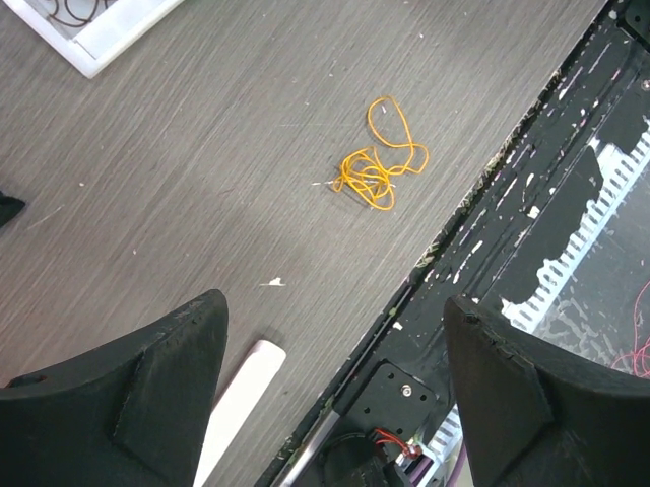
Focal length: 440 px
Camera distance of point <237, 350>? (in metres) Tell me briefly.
Depth: 0.411 meters.
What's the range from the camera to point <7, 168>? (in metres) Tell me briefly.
It's 0.381 meters away.
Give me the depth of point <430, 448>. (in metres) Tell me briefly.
0.434 meters.
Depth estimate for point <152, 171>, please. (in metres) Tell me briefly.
Point <152, 171> sits about 0.393 meters away.
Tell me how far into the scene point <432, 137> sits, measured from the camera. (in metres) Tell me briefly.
Its depth is about 0.418 meters.
